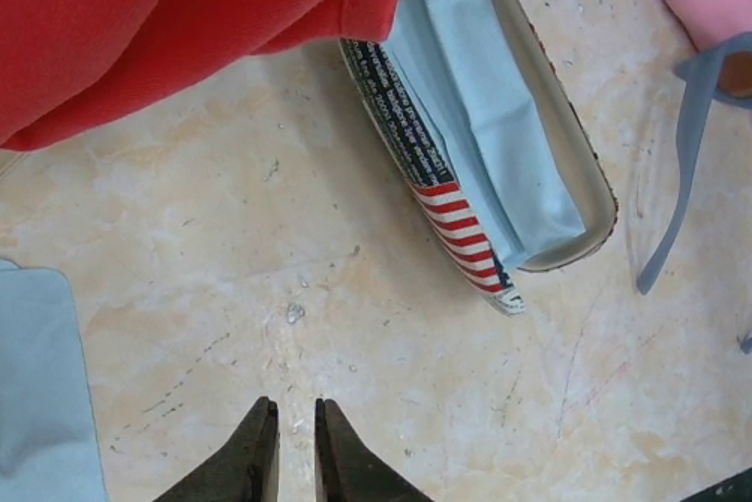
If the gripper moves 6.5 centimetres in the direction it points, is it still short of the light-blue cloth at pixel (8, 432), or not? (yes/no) no
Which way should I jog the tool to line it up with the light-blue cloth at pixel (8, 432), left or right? left
